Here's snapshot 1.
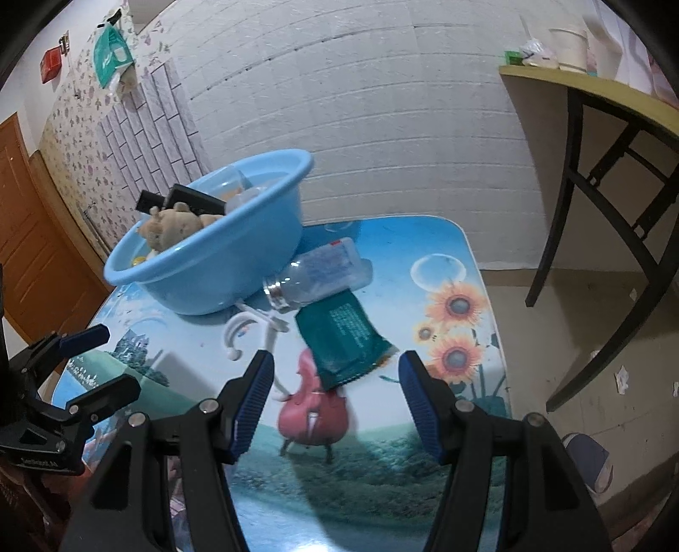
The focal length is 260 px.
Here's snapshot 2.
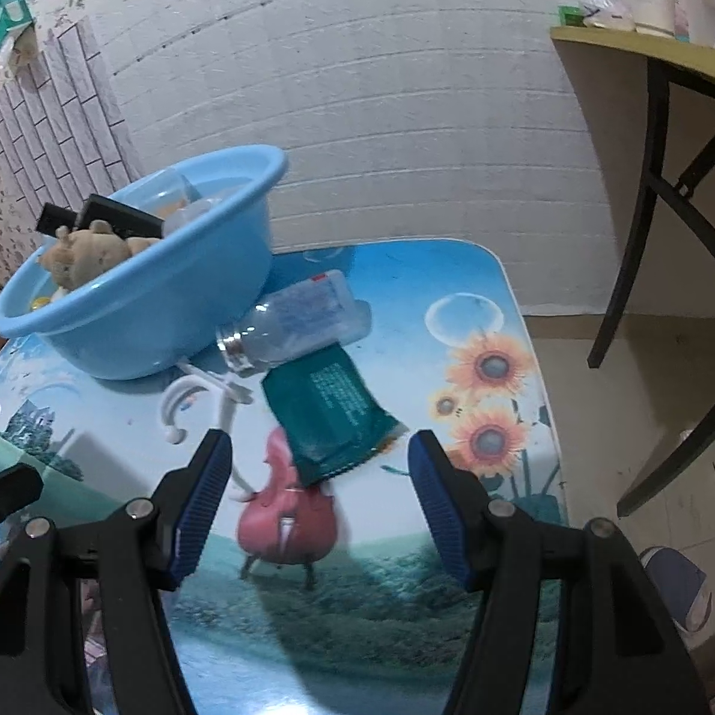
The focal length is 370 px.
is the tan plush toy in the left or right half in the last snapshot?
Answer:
left
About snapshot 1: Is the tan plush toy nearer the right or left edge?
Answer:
left
